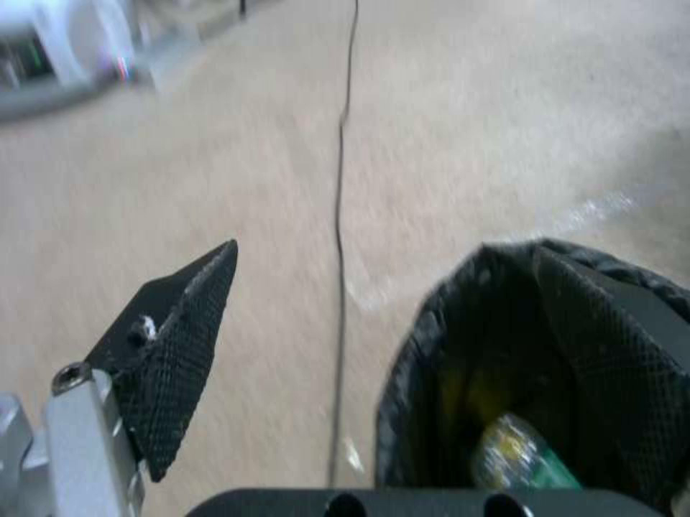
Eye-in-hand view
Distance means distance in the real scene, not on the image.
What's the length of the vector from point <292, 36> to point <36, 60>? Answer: That's roughly 0.706 m.
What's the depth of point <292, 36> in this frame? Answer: 1.192 m or so.
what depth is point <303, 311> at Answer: The camera is 0.579 m from point <303, 311>.
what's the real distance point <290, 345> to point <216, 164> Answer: Around 0.428 m.
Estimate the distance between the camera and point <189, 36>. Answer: The camera is 1.114 m from point <189, 36>.
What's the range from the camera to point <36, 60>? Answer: It's 0.894 m away.
